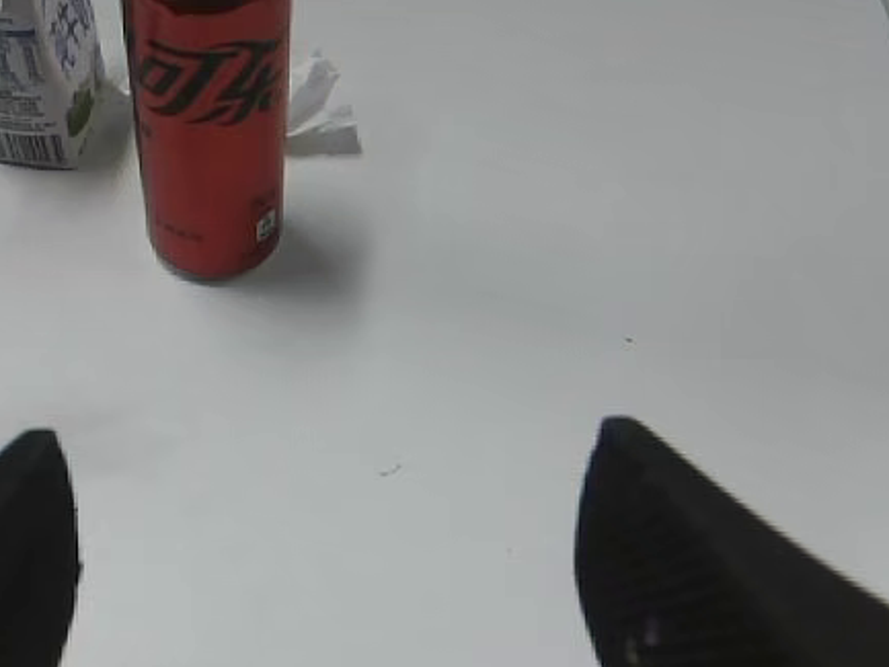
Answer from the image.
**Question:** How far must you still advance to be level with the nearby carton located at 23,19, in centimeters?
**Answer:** 29.0 centimeters

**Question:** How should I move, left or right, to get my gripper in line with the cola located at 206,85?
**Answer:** left

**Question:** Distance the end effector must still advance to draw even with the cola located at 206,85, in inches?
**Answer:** 9.0 inches

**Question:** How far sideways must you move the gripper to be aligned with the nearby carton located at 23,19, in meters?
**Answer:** left 0.111 meters

